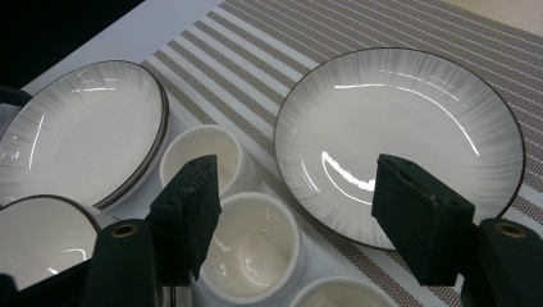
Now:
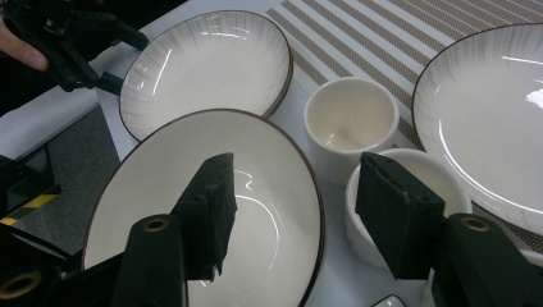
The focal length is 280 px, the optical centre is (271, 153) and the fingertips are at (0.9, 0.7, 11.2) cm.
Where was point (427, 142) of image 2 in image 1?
[288, 170]
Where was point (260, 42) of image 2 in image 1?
[141, 91]
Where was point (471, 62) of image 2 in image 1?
[330, 86]
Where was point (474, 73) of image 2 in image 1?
[334, 96]
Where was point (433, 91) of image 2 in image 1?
[297, 118]
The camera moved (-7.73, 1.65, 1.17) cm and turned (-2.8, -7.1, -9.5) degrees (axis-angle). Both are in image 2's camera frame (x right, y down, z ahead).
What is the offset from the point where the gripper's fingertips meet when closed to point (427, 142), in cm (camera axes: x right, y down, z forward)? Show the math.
Match in image 1: (288, 170)
Lens distortion: small
Corrected for the turn = (288, 170) rotated by (2.8, 7.1, 9.5) degrees = (321, 162)
Shift in x = 321 - 427 = -106 px
Pixels from centre = 321 - 271 = 50 px
Depth = (focal length * move right - pixels from centre * move ahead) / shift = (280 * (-7.73) - 50 * 1.17) / (-106) = (-2164.4 - 58.5) / (-106) = -2222.9 / (-106) = 21.0 cm
Right of the camera: about 11.9 cm
Down from the camera: about -0.8 cm
Offset = (right, down, depth) - fingertips = (11.9, -0.8, 21.0) - (0.9, 0.7, 11.2) = (11.0, -1.5, 9.8) cm
Would the fingertips close on that exact spot? no
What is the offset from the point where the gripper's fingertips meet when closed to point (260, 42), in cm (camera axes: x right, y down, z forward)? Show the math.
Match in image 1: (141, 91)
Lens distortion: small
Corrected for the turn = (141, 91) rotated by (2.8, 7.1, 9.5) degrees = (192, 62)
Shift in x = 192 - 260 = -68 px
Pixels from centre = 192 - 271 = -79 px
Depth = (focal length * move right - pixels from centre * move ahead) / shift = (280 * (-7.73) - (-79) * 1.17) / (-68) = (-2164.4 - (-92.43)) / (-68) = -2071.97 / (-68) = 30.5 cm
Right of the camera = (x - centre x) * depth / focal length = (260 - 271) * 30.5 / 280 = -1.2 cm
Down from the camera = (y - centre y) * depth / focal length = (42 - 153) * 30.5 / 280 = -12.1 cm
Offset = (right, down, depth) - fingertips = (-1.2, -12.1, 30.5) - (0.9, 0.7, 11.2) = (-2.1, -12.8, 19.3) cm
Would the fingertips close on that exact spot? no
